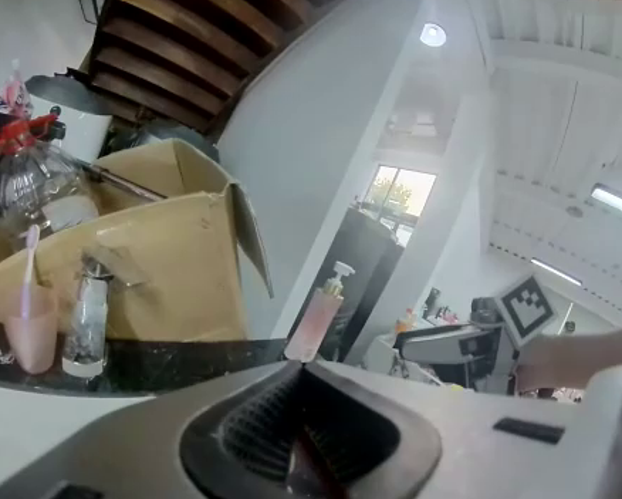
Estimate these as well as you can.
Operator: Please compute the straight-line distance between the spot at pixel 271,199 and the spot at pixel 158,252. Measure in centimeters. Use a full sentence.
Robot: The distance separating the spot at pixel 271,199 and the spot at pixel 158,252 is roughly 85.2 cm.
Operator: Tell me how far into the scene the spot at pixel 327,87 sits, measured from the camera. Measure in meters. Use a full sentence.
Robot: The spot at pixel 327,87 lies at roughly 1.007 m from the camera.
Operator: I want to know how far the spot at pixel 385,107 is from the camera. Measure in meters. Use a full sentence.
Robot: Looking through the camera, the spot at pixel 385,107 is about 0.791 m away.
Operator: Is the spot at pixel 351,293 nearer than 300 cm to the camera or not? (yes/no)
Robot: Yes.
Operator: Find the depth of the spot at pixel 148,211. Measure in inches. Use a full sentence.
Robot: Seen from the camera, the spot at pixel 148,211 lies at a depth of 9.2 in.
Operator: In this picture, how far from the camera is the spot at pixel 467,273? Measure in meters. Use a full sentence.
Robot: The camera is separated from the spot at pixel 467,273 by 4.892 m.
